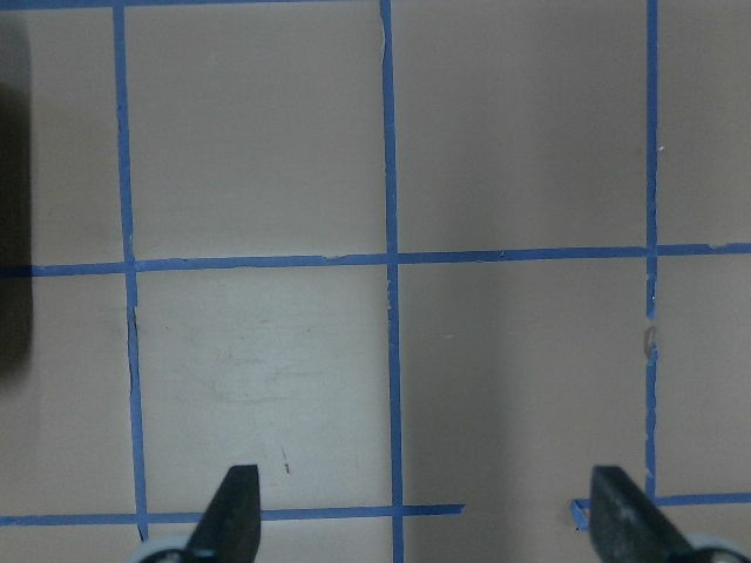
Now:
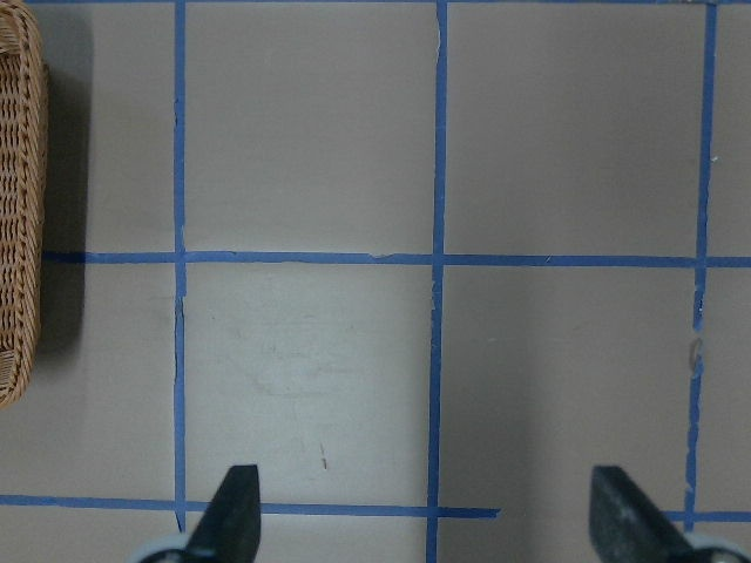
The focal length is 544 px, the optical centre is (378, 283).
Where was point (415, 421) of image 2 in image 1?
[377, 421]
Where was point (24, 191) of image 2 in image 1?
out of view
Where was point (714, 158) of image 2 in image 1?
[660, 148]
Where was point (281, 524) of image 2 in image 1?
hidden
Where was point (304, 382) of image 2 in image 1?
[263, 388]
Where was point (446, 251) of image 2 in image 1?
[400, 250]
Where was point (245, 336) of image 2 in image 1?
[201, 344]
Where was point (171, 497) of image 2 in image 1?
[133, 510]
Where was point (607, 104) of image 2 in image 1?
[553, 98]
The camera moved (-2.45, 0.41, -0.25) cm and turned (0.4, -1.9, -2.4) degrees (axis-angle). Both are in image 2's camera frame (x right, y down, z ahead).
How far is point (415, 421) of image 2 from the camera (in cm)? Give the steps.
Match in image 1: (377, 421)
Lens distortion: small
With the camera's turn undone = (377, 421) rotated by (-0.4, 1.9, 2.4) degrees = (389, 425)
Disparity in x = 389 − 415 = -26 px
Pixels from centre = 389 − 378 = 11 px
Depth = (focal length × move right − pixels from centre × move ahead) / disparity = (544 × (-2.45) − 11 × (-0.25)) / (-26) = (-1332.8 − (-2.75)) / (-26) = -1330.05 / (-26) = 51.2 cm
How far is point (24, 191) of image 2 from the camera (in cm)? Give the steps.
Match in image 1: out of view, so can't triangulate
Estimated depth ≈ 45.1 cm
